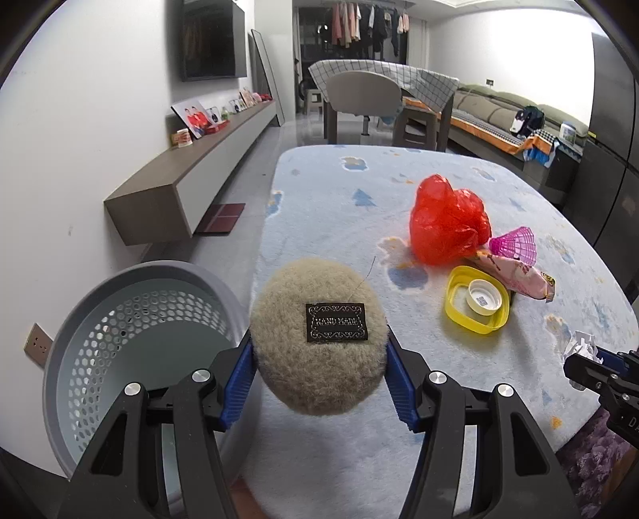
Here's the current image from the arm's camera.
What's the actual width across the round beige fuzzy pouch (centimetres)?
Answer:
approx. 5.7 cm
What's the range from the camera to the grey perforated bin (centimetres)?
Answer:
approx. 25.5 cm
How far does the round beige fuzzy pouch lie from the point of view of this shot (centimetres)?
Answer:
approx. 9.2 cm
